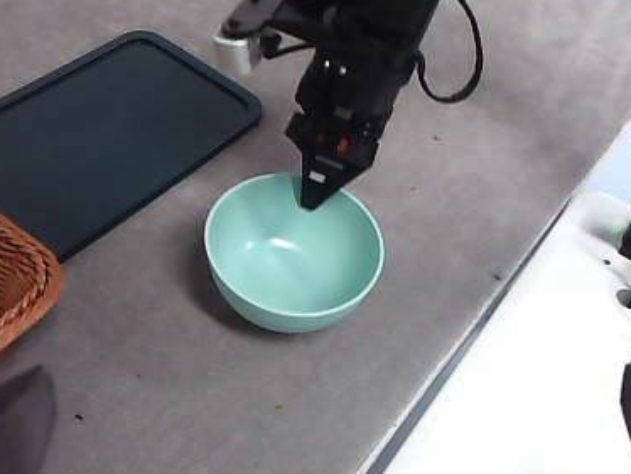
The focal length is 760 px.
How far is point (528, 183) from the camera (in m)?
0.69
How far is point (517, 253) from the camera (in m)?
0.63
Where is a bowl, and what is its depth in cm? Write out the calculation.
Pixel: (292, 267)
Edges: (204, 227), (374, 282)
Apparent size = sqrt((374 - 204)^2 + (282 - 227)^2) = 179 px
Physical size ≈ 12.3 cm
Depth = focal length * physical size / apparent size = 760 * 12.3 / 179 = 52.2 cm
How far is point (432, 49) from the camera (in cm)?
80.9
